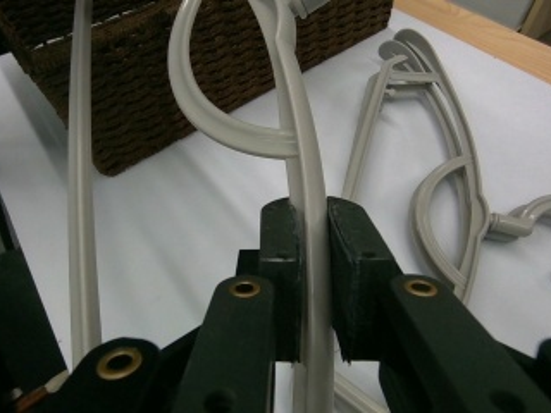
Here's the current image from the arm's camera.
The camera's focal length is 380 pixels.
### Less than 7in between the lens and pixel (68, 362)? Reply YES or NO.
NO

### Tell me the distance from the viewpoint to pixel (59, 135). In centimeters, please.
The depth is 38.4cm.

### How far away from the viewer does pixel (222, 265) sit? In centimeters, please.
Maybe 28.6cm.

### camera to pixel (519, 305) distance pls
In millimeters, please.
About 254mm.

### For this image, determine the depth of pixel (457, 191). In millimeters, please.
Looks like 308mm.

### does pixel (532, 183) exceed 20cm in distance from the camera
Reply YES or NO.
YES

